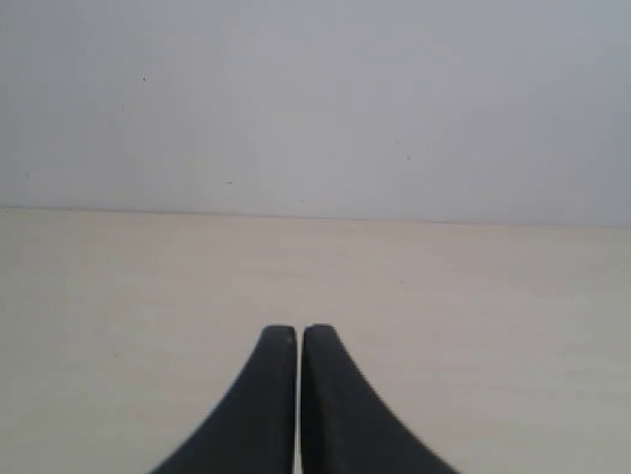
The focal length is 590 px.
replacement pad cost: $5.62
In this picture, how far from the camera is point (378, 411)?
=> 9cm
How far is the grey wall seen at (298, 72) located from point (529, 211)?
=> 31cm
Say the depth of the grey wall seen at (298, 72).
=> 61cm
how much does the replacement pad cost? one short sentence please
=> the replacement pad costs $5.62.
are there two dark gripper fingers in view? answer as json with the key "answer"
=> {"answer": "yes"}
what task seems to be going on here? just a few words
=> nothing obvious yet, gripper idle
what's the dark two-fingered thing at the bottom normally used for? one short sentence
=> it's normally used for grasping and holding objects.
